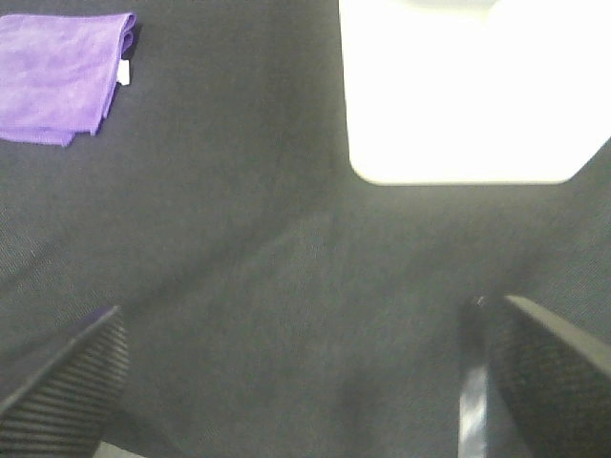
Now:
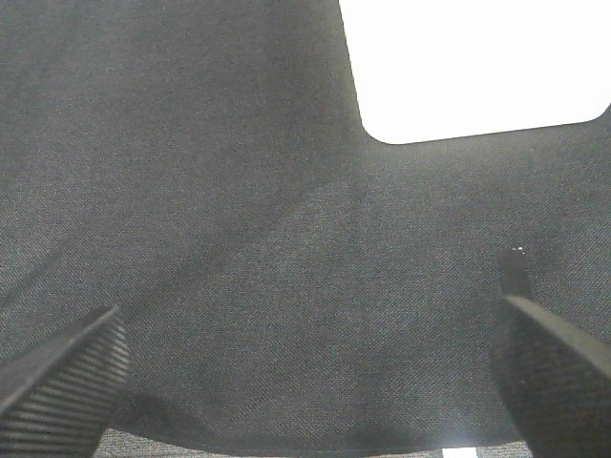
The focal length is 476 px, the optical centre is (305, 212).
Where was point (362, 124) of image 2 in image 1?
[349, 159]
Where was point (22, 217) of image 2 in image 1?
[9, 214]
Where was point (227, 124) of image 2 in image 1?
[220, 142]
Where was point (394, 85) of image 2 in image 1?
[383, 125]
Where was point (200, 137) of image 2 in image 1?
[191, 152]
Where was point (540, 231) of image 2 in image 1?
[500, 285]
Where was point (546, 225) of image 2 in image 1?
[506, 280]
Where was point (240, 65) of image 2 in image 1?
[237, 82]
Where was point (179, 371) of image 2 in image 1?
[151, 386]
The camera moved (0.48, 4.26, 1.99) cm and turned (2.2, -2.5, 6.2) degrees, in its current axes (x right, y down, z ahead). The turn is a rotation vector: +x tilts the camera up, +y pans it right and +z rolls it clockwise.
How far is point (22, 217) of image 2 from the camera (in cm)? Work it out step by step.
Same point in image 1: (9, 214)
Lens distortion: small
With the camera's turn undone = (9, 214) rotated by (-2.2, 2.5, -6.2) degrees = (39, 262)
Disparity in y = 262 − 217 = 45 px
Pixels from centre = 262 − 212 = 50 px
Depth = (focal length × move down − pixels from centre × move ahead) / disparity = (476 × 4.26 − 50 × 1.99) / 45 = (2027.76 − 99.5) / 45 = 1928.26 / 45 = 42.9 cm
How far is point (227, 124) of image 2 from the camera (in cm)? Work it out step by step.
Same point in image 1: (220, 142)
Lens distortion: small
With the camera's turn undone = (220, 142) rotated by (-2.2, 2.5, -6.2) degrees = (236, 169)
Disparity in y = 169 − 124 = 45 px
Pixels from centre = 169 − 212 = -43 px
Depth = (focal length × move down − pixels from centre × move ahead) / disparity = (476 × 4.26 − (-43) × 1.99) / 45 = (2027.76 − (-85.57)) / 45 = 2113.33 / 45 = 47.0 cm
